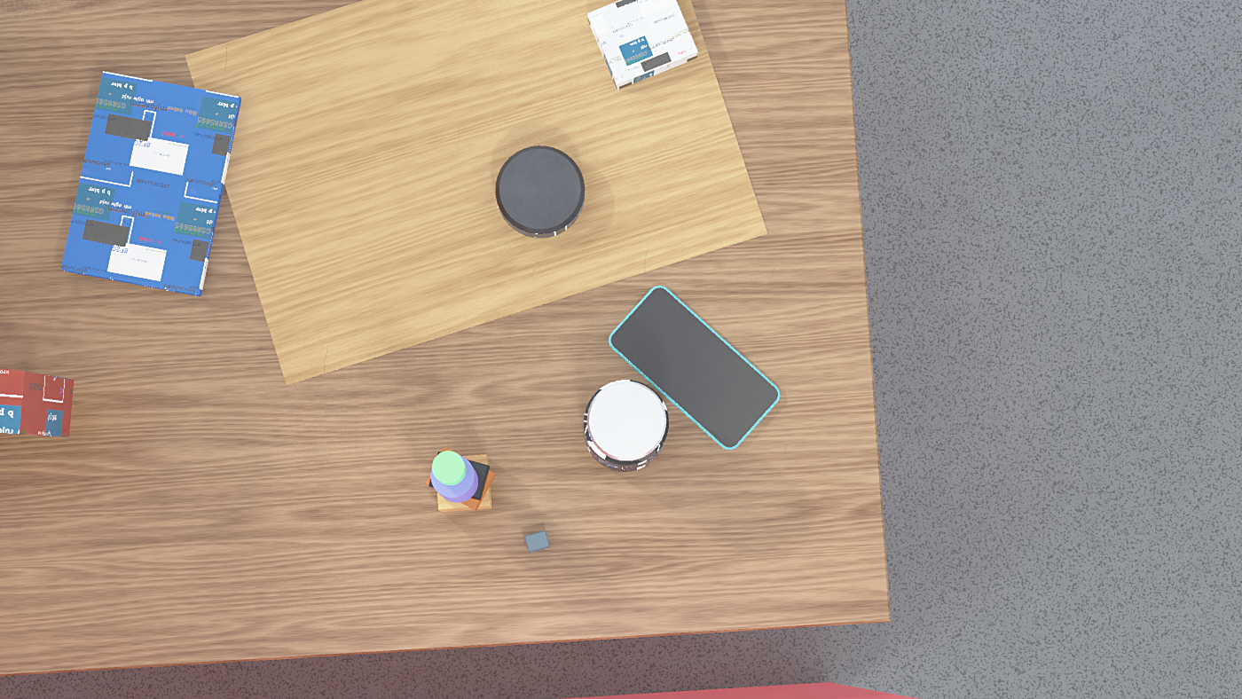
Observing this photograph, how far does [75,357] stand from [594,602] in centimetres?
54.6

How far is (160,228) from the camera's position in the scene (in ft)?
8.157

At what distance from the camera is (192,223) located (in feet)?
8.160

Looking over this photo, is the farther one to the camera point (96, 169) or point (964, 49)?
point (964, 49)

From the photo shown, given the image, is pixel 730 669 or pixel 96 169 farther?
pixel 730 669

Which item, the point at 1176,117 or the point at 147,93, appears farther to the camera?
the point at 1176,117

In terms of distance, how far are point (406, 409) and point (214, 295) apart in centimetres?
21.4

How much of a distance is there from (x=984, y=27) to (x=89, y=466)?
141.5cm

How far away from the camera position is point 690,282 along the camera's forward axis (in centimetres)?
250.2

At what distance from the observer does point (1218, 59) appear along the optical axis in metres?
3.359

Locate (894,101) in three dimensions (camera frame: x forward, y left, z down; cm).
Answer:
(334.8, -35.1, -31.8)

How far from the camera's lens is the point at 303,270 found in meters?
2.497

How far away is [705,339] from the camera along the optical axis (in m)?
2.487

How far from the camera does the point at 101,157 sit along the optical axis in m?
2.493

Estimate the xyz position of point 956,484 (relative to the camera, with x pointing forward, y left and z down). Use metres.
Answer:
(3.295, -0.424, 0.171)

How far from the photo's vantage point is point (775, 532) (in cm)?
247.6

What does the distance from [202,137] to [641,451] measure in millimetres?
530

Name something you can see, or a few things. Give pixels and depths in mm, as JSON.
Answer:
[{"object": "book", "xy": [151, 184], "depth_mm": 2491}, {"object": "cylinder", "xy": [449, 467], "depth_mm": 2252}]
